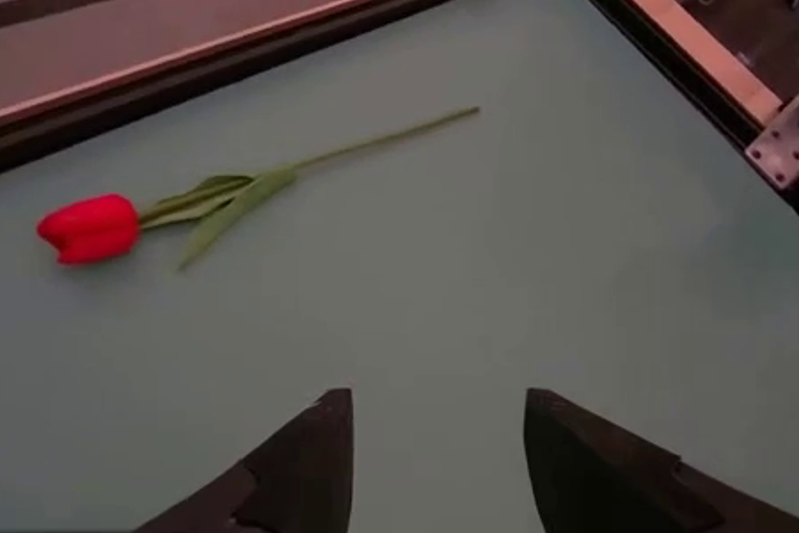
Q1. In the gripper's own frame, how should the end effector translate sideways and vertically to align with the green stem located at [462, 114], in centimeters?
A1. Right: 4.7 centimeters, up: 5.2 centimeters

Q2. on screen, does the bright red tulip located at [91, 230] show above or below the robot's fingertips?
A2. Above

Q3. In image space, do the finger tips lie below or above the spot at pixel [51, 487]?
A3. Above

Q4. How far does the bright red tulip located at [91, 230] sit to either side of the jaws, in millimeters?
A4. Left: 165 millimeters

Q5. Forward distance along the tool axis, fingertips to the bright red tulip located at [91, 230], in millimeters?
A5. 196 millimeters

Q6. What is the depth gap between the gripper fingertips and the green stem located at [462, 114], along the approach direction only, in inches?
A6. 15.3 inches

